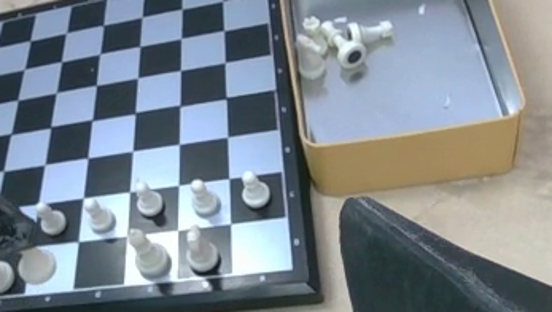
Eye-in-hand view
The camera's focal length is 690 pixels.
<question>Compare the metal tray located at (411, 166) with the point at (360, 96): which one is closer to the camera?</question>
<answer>The metal tray located at (411, 166).</answer>
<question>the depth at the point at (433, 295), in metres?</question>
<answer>About 0.109 metres.</answer>
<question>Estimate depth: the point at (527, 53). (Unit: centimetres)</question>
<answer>About 46.2 centimetres.</answer>
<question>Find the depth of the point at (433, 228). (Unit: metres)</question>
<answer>About 0.401 metres.</answer>
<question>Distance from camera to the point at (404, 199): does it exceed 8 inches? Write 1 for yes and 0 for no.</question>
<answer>1</answer>
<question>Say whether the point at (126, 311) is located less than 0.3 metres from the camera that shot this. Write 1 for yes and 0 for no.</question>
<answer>0</answer>
